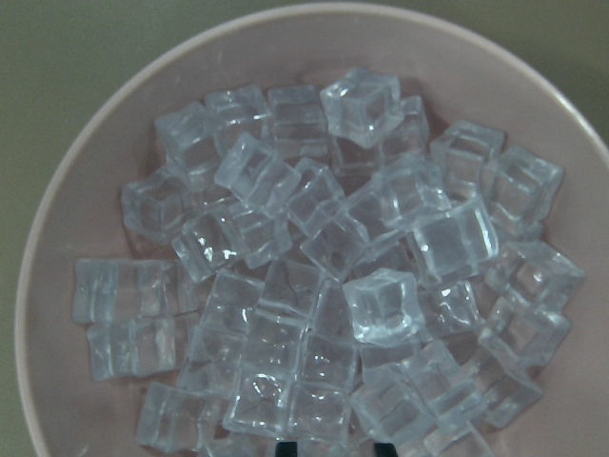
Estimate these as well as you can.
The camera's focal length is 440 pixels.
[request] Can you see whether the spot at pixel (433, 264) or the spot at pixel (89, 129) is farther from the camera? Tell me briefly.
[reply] It would be the spot at pixel (433, 264).
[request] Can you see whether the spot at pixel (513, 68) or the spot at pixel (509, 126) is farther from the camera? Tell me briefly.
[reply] It would be the spot at pixel (509, 126).
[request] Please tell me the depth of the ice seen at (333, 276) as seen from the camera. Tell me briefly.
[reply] Maybe 7.5 inches.
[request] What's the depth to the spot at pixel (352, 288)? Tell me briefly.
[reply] It's about 7.4 inches away.
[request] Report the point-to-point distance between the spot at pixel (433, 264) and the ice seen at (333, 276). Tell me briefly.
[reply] It's about 1.6 inches.
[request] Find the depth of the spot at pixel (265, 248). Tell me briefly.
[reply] The depth is 7.4 inches.
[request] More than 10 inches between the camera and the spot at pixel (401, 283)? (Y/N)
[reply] N.
